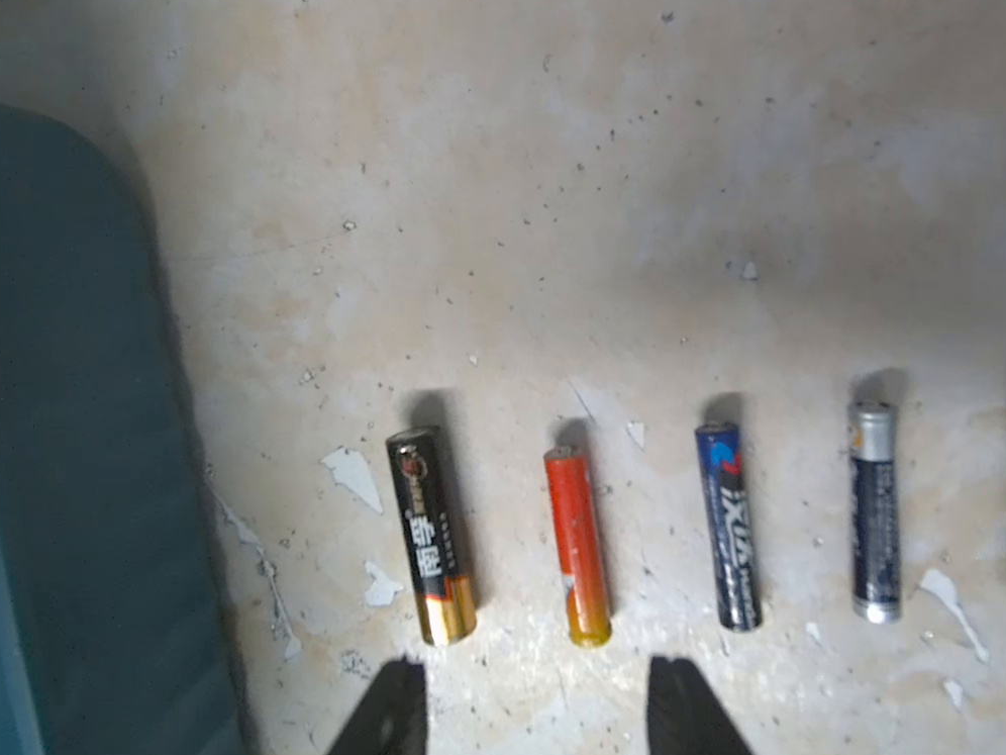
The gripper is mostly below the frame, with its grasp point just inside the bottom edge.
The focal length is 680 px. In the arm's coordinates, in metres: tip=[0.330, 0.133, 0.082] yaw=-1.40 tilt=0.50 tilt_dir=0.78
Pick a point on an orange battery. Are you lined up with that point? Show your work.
Orange battery: at (577, 542)
Where the gripper would land: (617, 522)
Gap right in the picture: about -0.008 m
Gap up in the picture: about -0.003 m
Picture right, in the arm's axes = (cos(yaw), sin(yaw)) = (cos(-1.40), sin(-1.40)) = (0.170, -0.985)
Picture up, in the arm's axes = (-sin(yaw), cos(yaw)) = (0.985, 0.170)
Move = gap right * picture right + gap up * picture up = -0.008 * (0.170, -0.985) + (-0.003) * (0.985, 0.170) = (-0.004, 0.007) m
Target = tip + move = (0.330, 0.133) + (-0.004, 0.007) = (0.326, 0.140) m
Distance to move = sqrt((-0.004)^2 + 0.007^2) = 0.008 m
Lined up (within 0.02 m)? 0.008 < 0.02, so yes
